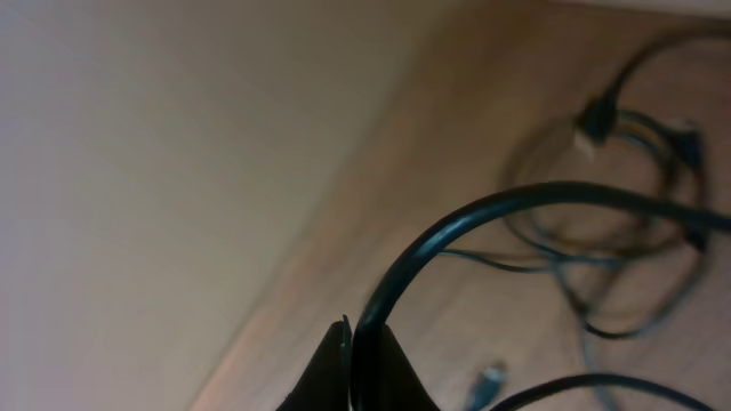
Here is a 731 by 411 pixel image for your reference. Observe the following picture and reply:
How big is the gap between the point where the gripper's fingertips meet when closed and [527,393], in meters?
0.303

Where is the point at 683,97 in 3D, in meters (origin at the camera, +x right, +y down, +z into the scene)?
(0.283, -0.094, 0.322)

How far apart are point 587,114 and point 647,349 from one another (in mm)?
217

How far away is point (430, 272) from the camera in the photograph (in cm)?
41.4

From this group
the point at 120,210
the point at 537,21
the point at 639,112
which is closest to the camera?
the point at 639,112

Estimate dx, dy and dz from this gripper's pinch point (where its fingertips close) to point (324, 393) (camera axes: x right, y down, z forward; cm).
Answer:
(-0.6, -0.5, -3.6)

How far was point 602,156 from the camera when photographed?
13.61 inches

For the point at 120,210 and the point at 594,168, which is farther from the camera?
the point at 120,210

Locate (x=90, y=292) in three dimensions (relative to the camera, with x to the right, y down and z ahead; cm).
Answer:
(-30.2, 9.8, 40.9)

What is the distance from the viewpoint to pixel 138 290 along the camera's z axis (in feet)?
1.457

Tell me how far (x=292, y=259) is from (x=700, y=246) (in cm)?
45.0

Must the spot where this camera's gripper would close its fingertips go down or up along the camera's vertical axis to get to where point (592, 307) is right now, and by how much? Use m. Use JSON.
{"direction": "down", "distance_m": 0.054}

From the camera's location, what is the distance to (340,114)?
50.6 cm

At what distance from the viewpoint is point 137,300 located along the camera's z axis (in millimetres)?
450

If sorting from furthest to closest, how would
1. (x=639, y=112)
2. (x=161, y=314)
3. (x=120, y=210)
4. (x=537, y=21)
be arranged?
1. (x=161, y=314)
2. (x=537, y=21)
3. (x=120, y=210)
4. (x=639, y=112)

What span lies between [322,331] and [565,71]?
414 millimetres

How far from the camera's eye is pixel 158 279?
0.453 m

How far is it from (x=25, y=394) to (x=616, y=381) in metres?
0.602

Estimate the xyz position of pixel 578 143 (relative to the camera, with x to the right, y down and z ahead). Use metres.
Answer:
(0.213, -0.060, 0.362)

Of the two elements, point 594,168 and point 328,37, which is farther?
point 328,37

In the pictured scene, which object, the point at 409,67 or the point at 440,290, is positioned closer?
the point at 440,290

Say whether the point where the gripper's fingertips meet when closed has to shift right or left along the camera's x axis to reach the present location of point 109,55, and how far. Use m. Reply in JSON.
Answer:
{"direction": "left", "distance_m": 0.220}

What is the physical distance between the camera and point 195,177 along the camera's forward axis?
0.422 m

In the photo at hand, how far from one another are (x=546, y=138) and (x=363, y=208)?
9.15 inches

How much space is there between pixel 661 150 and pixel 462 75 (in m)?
0.231

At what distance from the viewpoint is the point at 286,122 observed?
1.509 ft

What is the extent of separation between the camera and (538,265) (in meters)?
0.351
